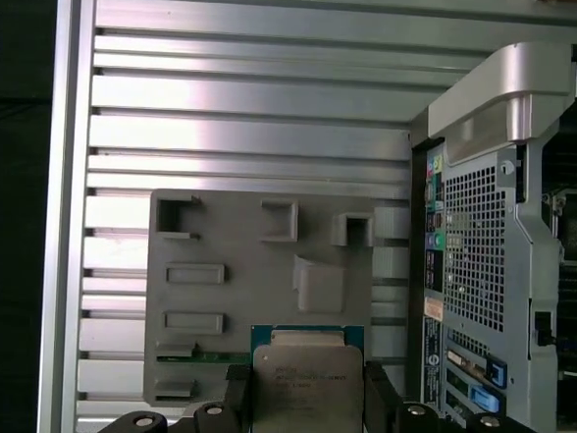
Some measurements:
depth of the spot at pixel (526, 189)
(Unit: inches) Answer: 9.6 in, roughly.
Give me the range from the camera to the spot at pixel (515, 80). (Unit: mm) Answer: 233 mm.
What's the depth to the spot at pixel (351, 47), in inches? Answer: The spot at pixel (351, 47) sits about 15.8 in away.
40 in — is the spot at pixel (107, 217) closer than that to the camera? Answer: Yes
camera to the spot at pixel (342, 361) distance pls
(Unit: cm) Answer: I'd estimate 14.9 cm.
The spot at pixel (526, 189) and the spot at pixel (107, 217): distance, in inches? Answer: About 13.9 in apart.
